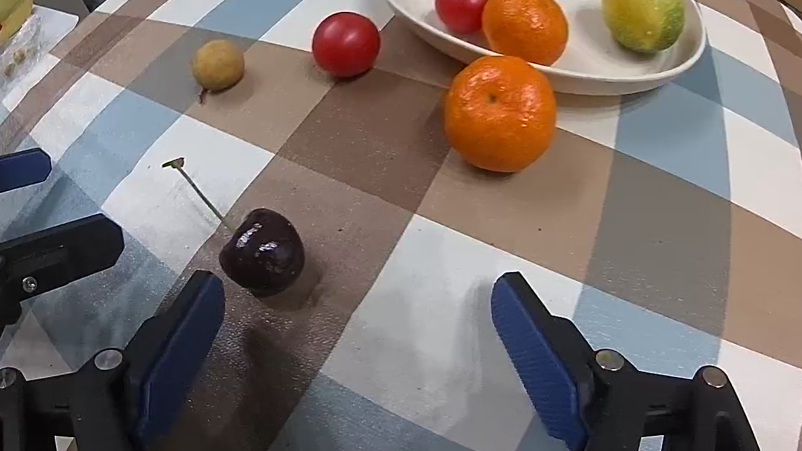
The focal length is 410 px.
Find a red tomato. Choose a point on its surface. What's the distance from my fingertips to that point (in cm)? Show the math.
Where the fingertips would meet: pixel (360, 286), depth: about 12.9 cm
Red tomato: pixel (345, 43), depth: about 17.1 cm
Forward = object depth - fingertip depth = 17.1 - 12.9 = 4.2 cm
Right of the fingertips: about -0.6 cm
Down from the fingertips: about -9.4 cm
Straight-line distance = sqrt(forward^2 + right^2 + down^2) = sqrt(4.2^2 + (-0.6)^2 + (-9.4)^2) = 10.3 cm
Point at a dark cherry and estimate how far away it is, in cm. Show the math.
Position in the image: (263, 252)
Edges: (241, 287), (291, 222)
Apparent size = sqrt((291 - 241)^2 + (287 - 222)^2) = 82 px
Physical size: about 2.6 cm
Distance = focal length * physical size / apparent size = 410 * 2.6 / 82 = 13.0 cm
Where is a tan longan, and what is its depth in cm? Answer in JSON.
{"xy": [218, 63], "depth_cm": 18.5}
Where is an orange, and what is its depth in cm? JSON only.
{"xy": [525, 22], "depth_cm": 14.9}
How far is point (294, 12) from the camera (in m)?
0.24
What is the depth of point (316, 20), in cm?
22.7
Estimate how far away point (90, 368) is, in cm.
6.3
